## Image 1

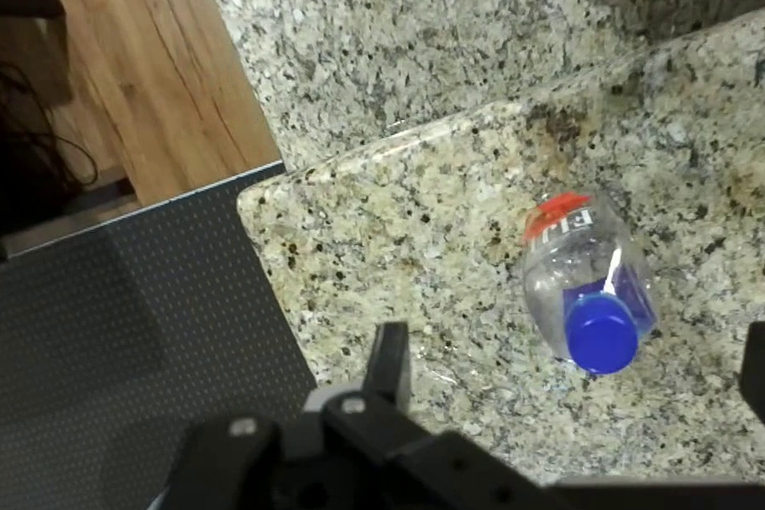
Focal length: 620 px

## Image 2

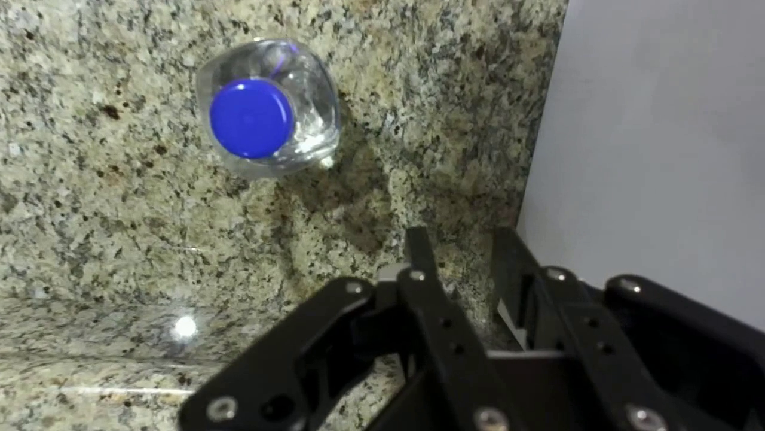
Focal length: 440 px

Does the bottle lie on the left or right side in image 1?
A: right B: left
A
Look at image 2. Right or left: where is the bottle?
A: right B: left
B
